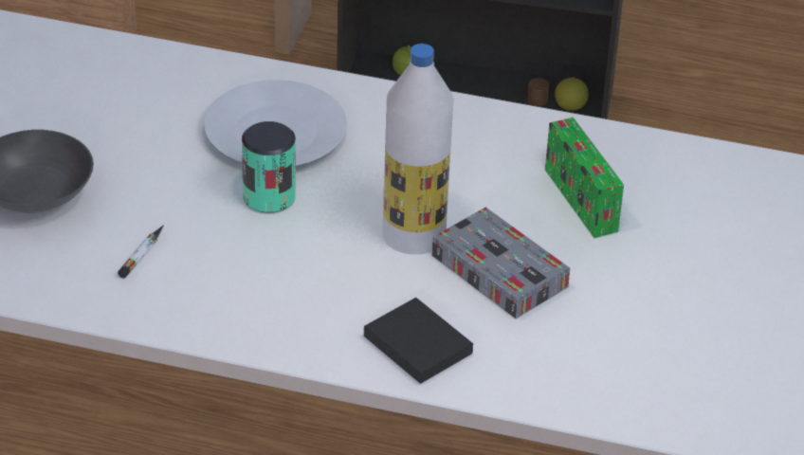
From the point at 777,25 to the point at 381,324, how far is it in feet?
6.503

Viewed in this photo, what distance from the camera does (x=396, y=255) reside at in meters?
2.993

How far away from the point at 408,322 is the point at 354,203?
0.903 feet

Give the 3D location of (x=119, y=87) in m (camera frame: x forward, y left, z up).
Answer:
(3.262, 0.419, 0.208)

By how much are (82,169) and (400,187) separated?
1.539 feet

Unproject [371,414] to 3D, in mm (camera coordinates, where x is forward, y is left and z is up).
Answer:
(3682, 52, -314)

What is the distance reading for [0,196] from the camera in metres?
3.051

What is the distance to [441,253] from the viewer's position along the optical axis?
9.753ft

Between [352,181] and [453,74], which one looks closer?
[352,181]

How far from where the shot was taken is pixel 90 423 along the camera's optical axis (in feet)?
11.967

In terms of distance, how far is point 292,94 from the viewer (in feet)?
10.637

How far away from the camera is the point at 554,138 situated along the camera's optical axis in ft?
10.116

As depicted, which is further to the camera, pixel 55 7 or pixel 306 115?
pixel 55 7

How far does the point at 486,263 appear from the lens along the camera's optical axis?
9.614ft

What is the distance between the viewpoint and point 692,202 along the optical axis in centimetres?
309.8

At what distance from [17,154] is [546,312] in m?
0.788

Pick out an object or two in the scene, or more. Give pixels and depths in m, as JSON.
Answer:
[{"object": "plate", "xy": [282, 105], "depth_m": 3.233}]
